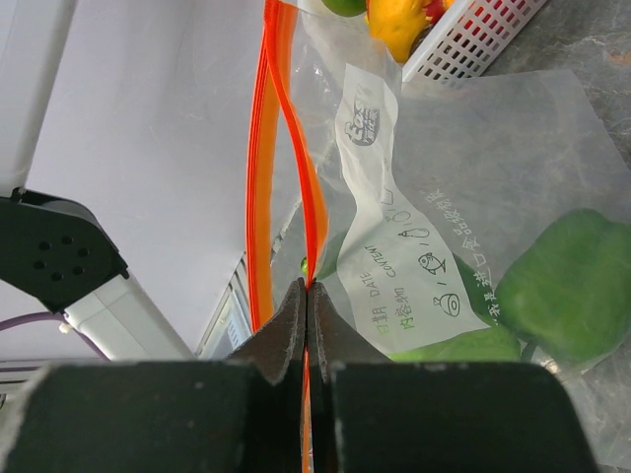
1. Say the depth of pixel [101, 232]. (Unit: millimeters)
281 mm.
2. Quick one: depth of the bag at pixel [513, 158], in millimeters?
322 mm.
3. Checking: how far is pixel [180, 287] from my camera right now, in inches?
27.1 in.
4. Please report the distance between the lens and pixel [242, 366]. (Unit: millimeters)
34 mm.
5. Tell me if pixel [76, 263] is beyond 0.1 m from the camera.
Yes.
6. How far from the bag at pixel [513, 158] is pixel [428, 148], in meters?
0.093 m.
